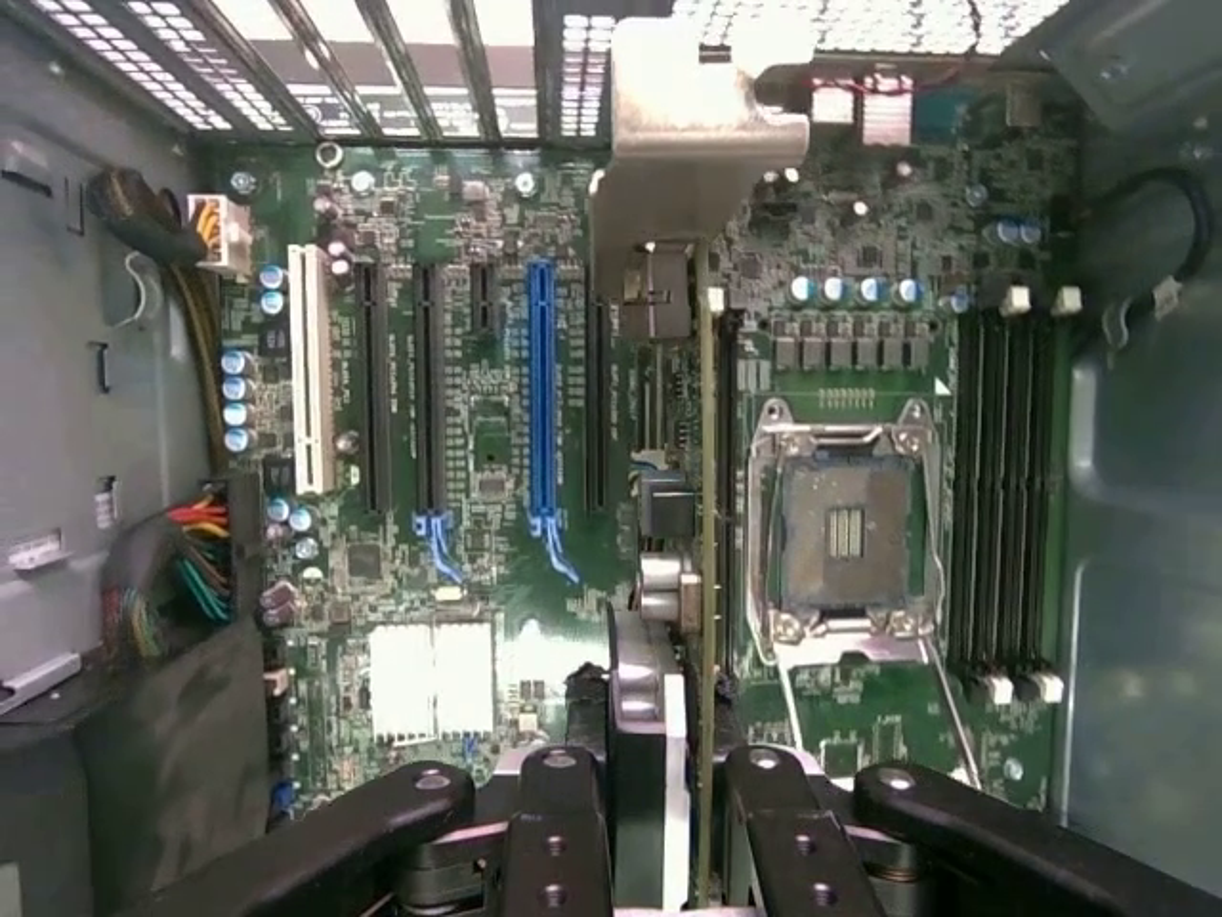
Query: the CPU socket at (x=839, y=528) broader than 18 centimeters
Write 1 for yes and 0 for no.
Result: 0
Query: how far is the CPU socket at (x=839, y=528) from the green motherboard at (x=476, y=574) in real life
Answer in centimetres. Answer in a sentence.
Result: The distance is about 13.9 centimeters.
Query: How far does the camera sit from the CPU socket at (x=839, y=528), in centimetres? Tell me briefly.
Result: 28.9 centimeters from the camera.
